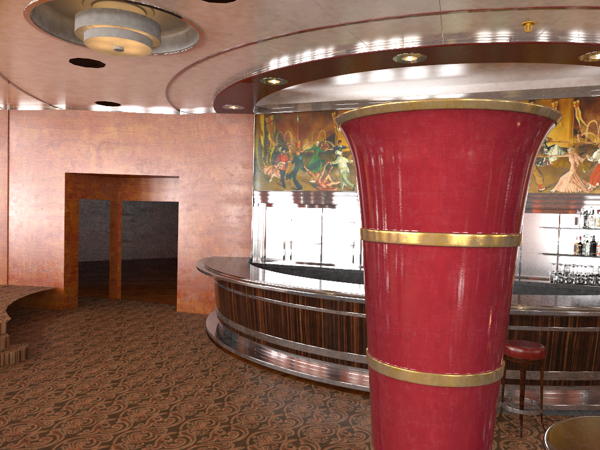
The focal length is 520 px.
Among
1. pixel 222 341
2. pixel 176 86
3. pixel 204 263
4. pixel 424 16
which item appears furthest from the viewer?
pixel 204 263

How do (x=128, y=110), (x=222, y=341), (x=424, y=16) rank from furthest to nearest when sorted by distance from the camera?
(x=128, y=110), (x=222, y=341), (x=424, y=16)

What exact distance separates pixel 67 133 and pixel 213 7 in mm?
5761

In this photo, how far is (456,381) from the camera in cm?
83

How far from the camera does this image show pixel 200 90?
7.63 metres

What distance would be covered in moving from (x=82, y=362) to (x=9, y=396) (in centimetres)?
116

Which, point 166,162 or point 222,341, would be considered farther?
point 166,162

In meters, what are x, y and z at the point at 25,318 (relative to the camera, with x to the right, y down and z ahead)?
(-4.50, 1.41, 8.52)

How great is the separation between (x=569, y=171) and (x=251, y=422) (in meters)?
5.58

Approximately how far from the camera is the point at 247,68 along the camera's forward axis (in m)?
6.40

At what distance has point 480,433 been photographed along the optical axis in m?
0.86

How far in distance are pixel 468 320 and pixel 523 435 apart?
169 inches

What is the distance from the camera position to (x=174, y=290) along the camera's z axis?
12130 millimetres

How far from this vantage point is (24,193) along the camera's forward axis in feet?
30.6

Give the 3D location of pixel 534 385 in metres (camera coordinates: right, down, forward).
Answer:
(2.29, 1.49, 5.07)

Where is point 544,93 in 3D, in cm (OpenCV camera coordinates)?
(343, -195, 729)

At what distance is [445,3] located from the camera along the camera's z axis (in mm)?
4282

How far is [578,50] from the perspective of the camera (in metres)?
5.16

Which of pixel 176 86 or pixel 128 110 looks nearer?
pixel 176 86

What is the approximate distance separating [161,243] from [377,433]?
19.9 m

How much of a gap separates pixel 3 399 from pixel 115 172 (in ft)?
16.7

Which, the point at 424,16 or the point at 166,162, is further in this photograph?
the point at 166,162

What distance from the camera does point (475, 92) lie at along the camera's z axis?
764 centimetres
